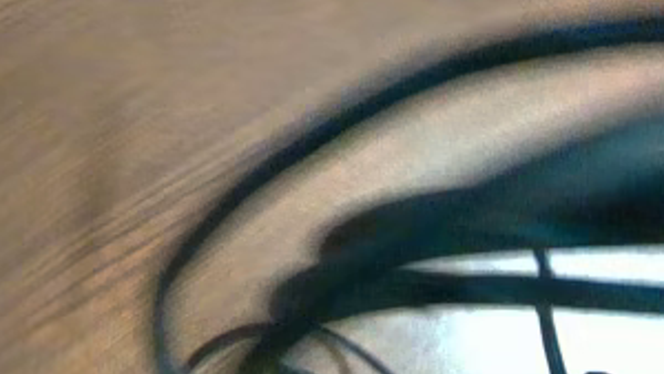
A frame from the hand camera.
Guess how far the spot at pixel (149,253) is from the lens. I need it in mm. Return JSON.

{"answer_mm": 406}

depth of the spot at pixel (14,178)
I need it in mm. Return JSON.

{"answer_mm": 386}

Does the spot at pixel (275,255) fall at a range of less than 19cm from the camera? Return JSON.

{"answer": false}

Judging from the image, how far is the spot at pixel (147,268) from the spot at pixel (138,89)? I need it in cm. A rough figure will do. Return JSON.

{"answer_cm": 11}

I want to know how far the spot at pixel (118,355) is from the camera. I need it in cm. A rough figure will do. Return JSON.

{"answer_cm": 39}

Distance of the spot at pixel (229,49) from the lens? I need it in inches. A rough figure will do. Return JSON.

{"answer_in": 17}

